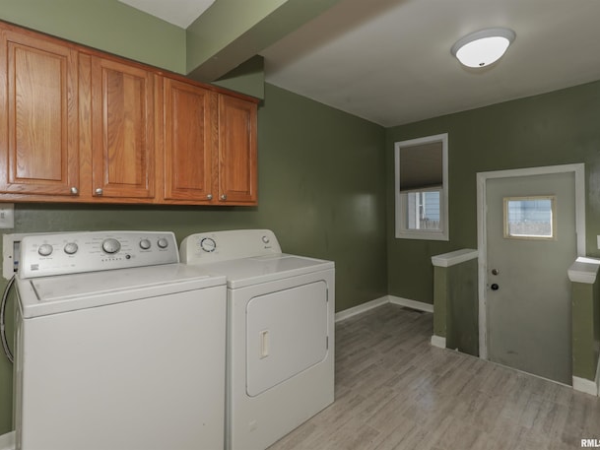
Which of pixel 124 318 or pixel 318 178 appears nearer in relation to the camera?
pixel 124 318

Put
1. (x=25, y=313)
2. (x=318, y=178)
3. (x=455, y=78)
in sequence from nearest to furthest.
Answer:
(x=25, y=313) < (x=455, y=78) < (x=318, y=178)

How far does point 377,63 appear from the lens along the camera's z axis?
8.25 ft

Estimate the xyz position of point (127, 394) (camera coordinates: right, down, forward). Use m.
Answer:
(-0.72, 0.70, 1.28)

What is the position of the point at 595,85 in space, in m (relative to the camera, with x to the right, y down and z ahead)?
(2.72, -1.29, 2.87)

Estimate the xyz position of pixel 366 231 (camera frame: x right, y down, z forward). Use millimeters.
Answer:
(847, 90, 3990)

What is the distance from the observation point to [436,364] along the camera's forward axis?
2.63 metres

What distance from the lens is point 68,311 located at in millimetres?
1147

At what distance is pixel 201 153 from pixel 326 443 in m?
1.95

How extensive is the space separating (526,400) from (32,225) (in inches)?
132

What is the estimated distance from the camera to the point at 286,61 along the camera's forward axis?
8.20ft

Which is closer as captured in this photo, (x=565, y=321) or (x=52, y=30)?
(x=52, y=30)

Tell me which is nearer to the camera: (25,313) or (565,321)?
(25,313)

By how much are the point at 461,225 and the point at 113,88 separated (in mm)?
3611

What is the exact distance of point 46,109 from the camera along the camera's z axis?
1.55m

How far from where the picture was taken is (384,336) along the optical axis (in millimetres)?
3210

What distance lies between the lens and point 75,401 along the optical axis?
116cm

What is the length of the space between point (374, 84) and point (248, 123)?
4.39ft

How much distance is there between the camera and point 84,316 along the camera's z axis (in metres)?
1.18

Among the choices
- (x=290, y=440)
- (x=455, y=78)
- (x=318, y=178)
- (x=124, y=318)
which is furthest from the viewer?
(x=318, y=178)

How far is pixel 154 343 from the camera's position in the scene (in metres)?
1.34

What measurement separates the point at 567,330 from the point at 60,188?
4236 millimetres

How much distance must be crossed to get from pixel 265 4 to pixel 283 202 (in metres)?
1.79
